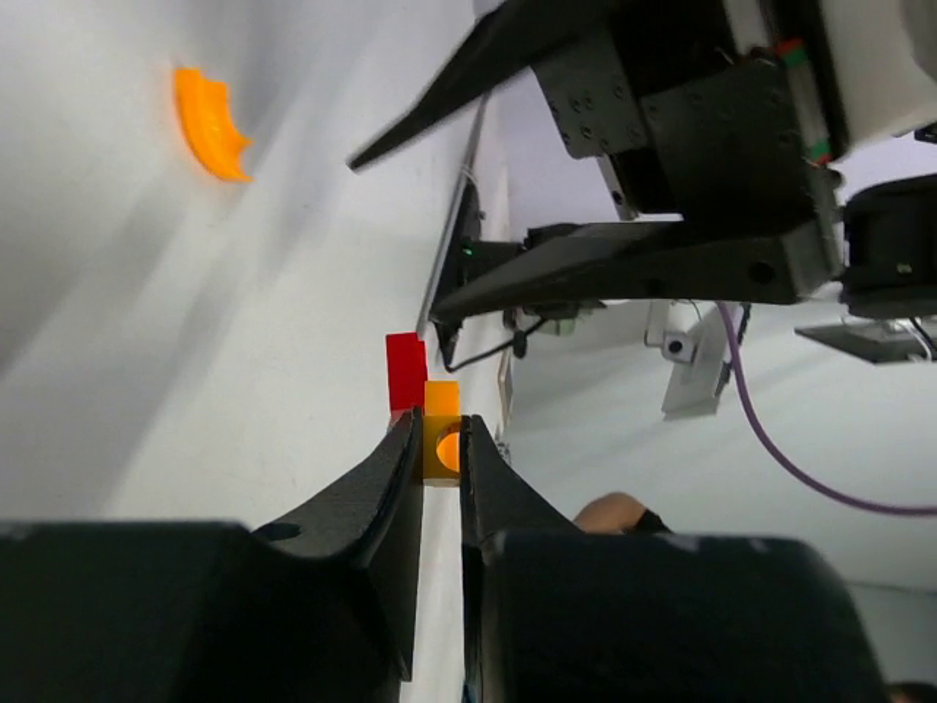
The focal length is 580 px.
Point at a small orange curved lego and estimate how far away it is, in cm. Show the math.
Location: (215, 142)
Opposite edges: (186, 136), (231, 117)
Size in the image = sqrt((231 - 186)^2 + (136 - 117)^2) = 49 px
Real size ≈ 1.7 cm
Distance = focal length * real size / size in the image = 580 * 1.7 / 49 = 20.1 cm
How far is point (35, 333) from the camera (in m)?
0.143
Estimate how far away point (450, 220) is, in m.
0.563
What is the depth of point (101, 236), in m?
0.160
